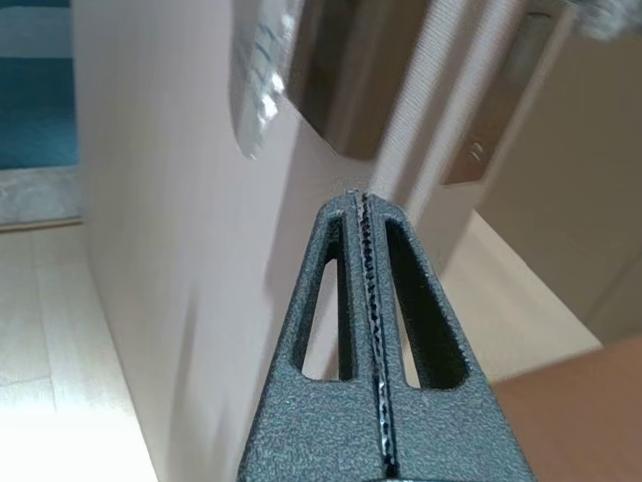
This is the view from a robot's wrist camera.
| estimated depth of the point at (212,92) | 45.5 centimeters |
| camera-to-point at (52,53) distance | 201.6 centimeters |
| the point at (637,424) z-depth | 61.2 centimeters |
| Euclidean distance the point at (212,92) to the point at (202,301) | 21.0 centimeters |
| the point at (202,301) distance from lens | 55.9 centimeters |
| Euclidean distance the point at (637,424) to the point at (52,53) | 212.3 centimeters |
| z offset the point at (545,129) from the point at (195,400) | 23.7 centimeters |
